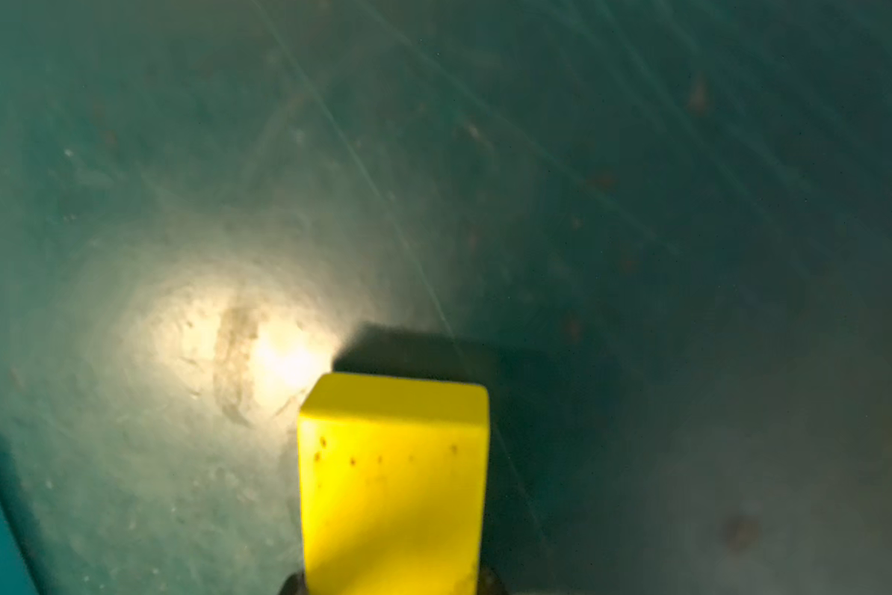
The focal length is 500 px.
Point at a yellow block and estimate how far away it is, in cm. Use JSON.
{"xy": [392, 436], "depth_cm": 7.5}
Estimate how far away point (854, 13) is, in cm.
6.2
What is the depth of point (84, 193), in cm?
9.2
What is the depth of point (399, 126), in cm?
7.6
